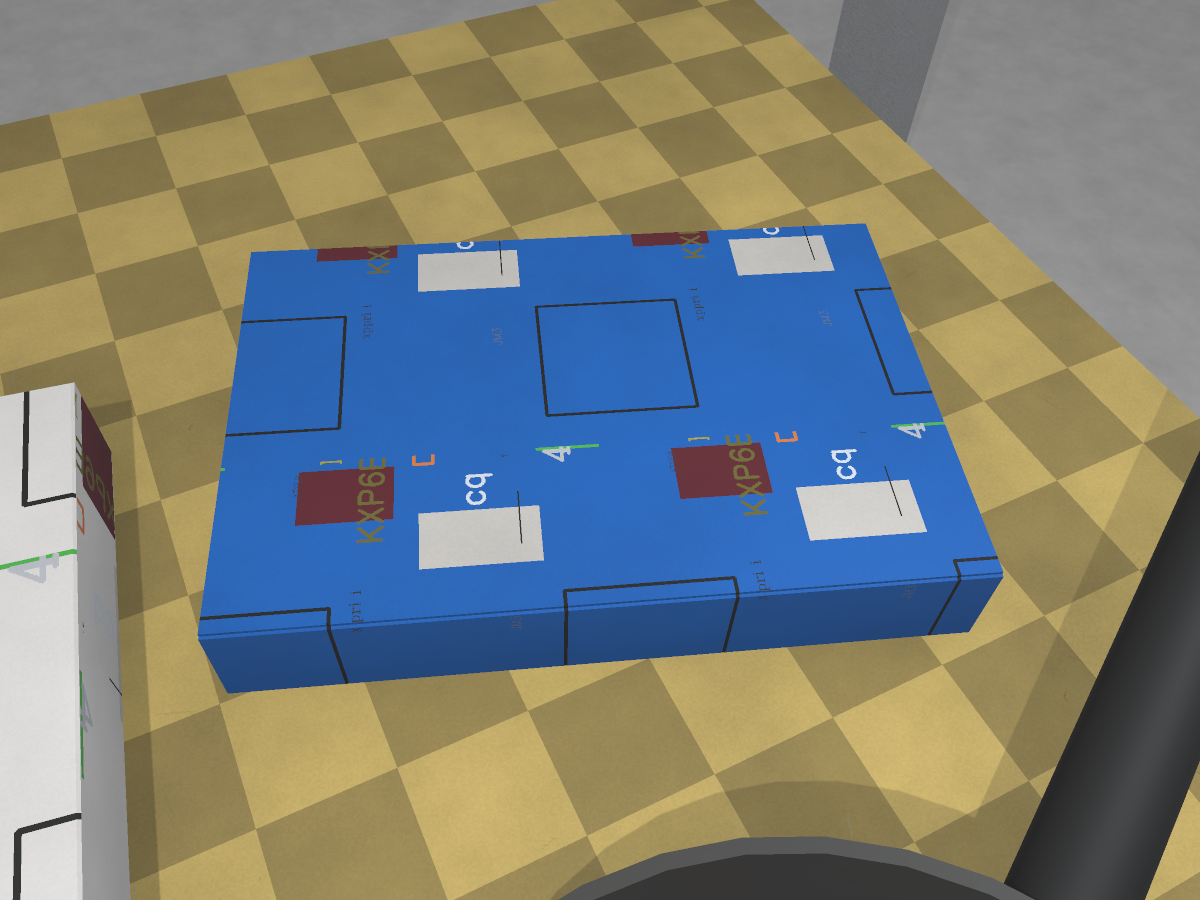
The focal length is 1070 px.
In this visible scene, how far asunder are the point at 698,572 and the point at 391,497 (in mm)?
91

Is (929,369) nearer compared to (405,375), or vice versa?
(405,375)

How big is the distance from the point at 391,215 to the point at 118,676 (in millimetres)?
214

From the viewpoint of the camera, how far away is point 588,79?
500 mm

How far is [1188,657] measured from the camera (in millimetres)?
203

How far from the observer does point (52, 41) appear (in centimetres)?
186.5

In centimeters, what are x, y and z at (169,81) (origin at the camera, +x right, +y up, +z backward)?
(-72.8, 62.3, -180.2)

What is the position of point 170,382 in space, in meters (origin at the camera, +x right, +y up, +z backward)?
(-0.152, 0.024, -0.376)

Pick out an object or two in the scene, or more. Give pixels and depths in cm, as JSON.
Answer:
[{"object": "book", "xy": [579, 459], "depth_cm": 31.9}]

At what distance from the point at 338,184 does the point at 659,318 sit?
171 mm

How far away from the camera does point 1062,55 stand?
6.362 ft

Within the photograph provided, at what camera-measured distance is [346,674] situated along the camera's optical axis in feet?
0.995

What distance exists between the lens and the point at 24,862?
9.42 inches

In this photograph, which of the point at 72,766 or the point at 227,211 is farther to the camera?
the point at 227,211

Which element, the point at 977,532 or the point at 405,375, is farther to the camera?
the point at 405,375

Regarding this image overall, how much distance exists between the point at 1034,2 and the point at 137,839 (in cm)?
223.3

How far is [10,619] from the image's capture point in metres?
0.277

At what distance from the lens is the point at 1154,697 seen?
0.200 metres
